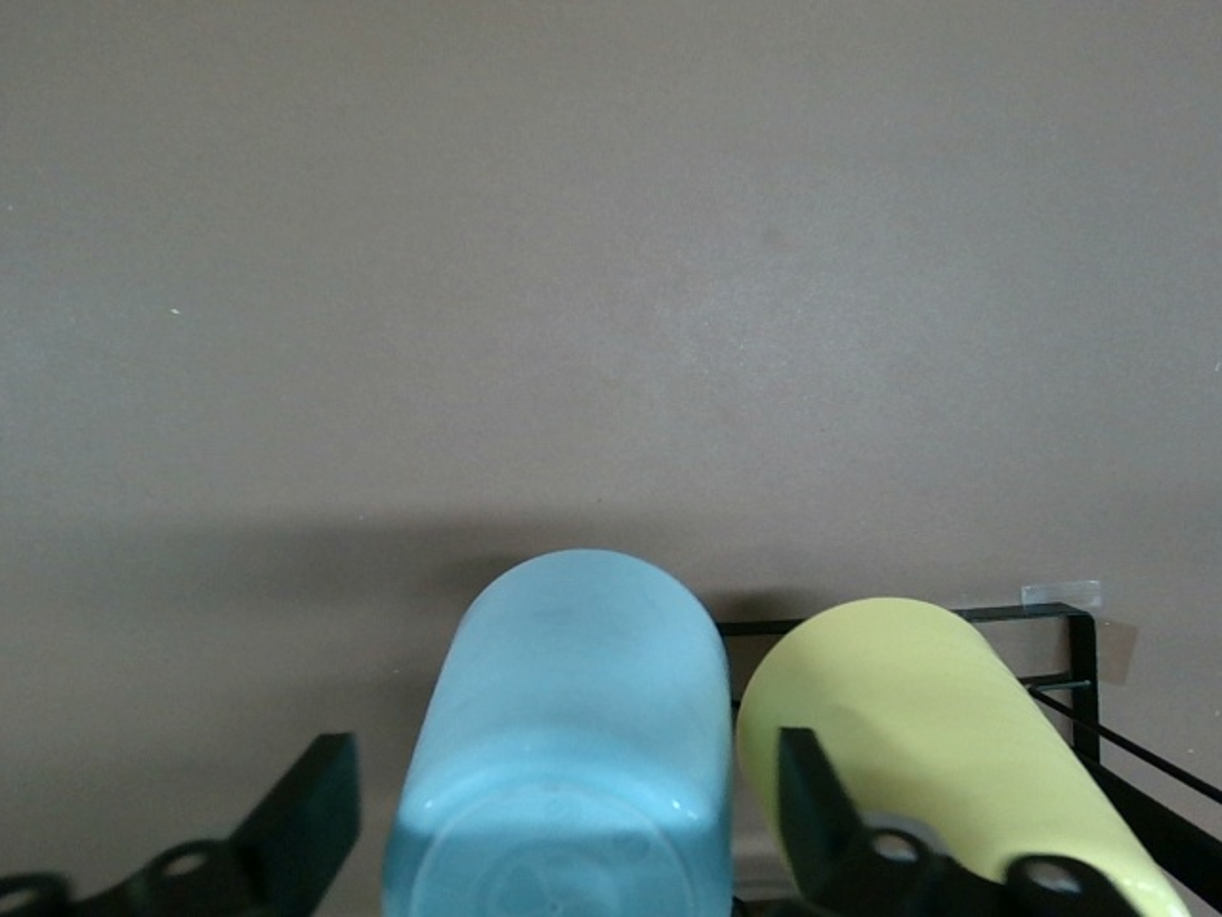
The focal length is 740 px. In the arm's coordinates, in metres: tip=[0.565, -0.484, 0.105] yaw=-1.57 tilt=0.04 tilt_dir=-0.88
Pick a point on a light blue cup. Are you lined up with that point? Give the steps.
Light blue cup: pixel (566, 793)
Spot straight below the gripper: (570, 746)
Offset right in the image ≈ 0.001 m
Offset up in the image ≈ 0.011 m, ignoring height (the point only appears below the landing spot because of the viewpoint)
Image right, in the arm's axes = (cos(yaw), sin(yaw)) = (cos(-1.57), sin(-1.57)) = (0.001, -1.000)
Image up, in the arm's axes = (-sin(yaw), cos(yaw)) = (1.000, 0.001)
Move = offset right × image right + offset up × image up = 0.001 × (0.001, -1.000) + 0.011 × (1.000, 0.001) = (0.011, -0.001) m
Target = tip + move = (0.565, -0.484) + (0.011, -0.001) = (0.576, -0.485) m
Length of the move = √(0.011² + (-0.001)²) = 0.011 m
Lined up (within 0.02 m)? 0.011 < 0.02, so yes
